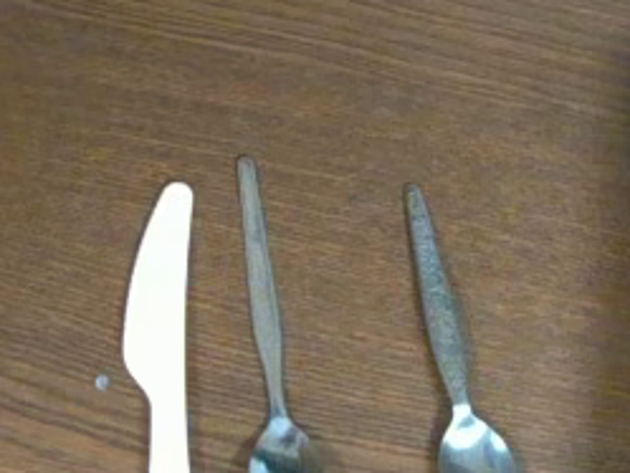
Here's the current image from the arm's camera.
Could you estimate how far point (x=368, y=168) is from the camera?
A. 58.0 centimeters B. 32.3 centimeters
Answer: B. 32.3 centimeters
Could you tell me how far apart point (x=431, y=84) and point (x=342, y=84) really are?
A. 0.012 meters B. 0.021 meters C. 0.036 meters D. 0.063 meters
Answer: C. 0.036 meters
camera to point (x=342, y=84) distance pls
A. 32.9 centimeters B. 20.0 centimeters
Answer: A. 32.9 centimeters
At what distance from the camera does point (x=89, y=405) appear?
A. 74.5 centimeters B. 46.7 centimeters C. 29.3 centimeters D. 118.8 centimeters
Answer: C. 29.3 centimeters
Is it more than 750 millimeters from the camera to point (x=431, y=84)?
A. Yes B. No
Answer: B. No
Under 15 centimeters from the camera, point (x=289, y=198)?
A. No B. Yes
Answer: A. No
